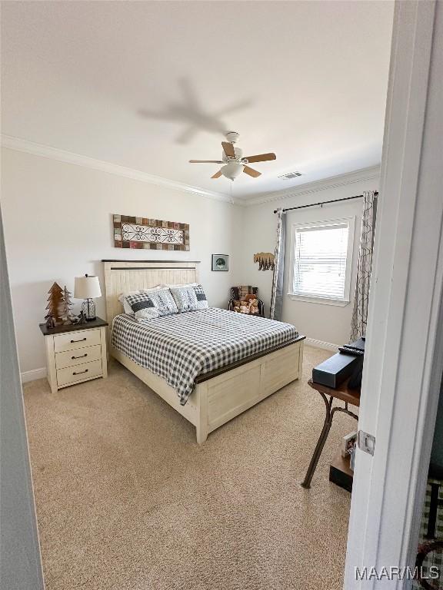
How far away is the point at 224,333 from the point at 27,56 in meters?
2.47

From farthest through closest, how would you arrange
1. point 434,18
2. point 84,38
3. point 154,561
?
point 84,38, point 154,561, point 434,18

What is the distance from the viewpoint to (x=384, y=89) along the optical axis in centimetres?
178

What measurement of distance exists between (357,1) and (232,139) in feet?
4.35

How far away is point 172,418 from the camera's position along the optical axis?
2.25 metres

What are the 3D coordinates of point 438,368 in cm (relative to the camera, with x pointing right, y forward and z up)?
(48, 55, -16)

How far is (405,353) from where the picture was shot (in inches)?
21.5

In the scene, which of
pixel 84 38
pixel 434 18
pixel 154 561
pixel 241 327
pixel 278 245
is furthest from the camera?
pixel 278 245

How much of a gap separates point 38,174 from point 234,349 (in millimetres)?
2889

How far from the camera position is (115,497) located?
4.93 feet

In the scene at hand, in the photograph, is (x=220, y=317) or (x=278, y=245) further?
(x=278, y=245)

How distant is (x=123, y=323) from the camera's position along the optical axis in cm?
302

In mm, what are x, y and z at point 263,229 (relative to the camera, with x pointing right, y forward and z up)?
(800, 4719, 1256)

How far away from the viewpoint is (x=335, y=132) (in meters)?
2.38

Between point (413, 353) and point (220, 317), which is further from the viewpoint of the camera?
point (220, 317)

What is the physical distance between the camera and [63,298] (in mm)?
2889

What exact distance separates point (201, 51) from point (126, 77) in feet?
1.88

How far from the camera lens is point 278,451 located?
6.15 ft

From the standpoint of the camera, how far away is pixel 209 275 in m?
4.64

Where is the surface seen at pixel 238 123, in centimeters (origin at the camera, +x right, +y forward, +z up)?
(15, 221, 154)

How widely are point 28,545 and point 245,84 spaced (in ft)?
7.96

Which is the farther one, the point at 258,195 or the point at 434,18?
the point at 258,195

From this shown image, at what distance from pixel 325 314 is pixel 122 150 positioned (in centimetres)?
362
